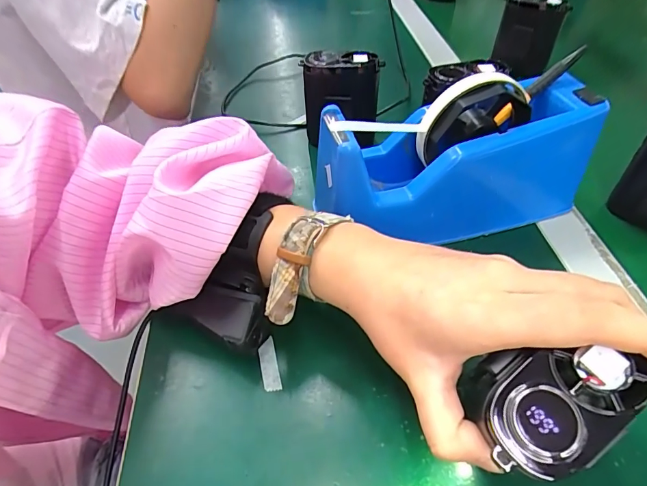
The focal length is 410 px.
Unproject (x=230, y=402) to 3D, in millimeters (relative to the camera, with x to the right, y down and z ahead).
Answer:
(-55, 94, 241)

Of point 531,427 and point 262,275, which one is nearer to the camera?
point 531,427

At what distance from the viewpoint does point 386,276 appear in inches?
7.72

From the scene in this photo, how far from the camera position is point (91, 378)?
0.297 meters

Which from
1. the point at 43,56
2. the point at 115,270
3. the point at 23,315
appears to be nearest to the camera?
the point at 23,315

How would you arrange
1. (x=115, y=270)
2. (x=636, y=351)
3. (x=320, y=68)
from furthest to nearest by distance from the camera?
(x=320, y=68), (x=115, y=270), (x=636, y=351)

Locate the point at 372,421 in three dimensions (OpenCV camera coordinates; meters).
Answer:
(0.028, 0.101, 0.232)

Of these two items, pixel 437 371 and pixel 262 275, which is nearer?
pixel 437 371

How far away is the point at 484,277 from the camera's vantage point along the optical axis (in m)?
0.171

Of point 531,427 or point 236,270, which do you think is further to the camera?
point 236,270

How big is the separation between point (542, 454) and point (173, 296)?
0.635ft

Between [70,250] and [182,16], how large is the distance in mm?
276

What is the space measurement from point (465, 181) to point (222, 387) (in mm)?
215

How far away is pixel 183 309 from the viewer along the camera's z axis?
244 mm

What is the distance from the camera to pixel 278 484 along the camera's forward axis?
21.2cm

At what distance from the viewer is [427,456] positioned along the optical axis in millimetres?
218

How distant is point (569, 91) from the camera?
11.64 inches

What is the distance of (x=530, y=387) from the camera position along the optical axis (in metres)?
0.155

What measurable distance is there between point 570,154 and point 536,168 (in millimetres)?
25

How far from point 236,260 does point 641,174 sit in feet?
1.018

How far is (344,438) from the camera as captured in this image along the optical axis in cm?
22.7

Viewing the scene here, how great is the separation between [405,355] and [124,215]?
174 millimetres

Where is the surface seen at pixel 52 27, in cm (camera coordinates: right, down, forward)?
(-23.2, -18.5, 35.2)
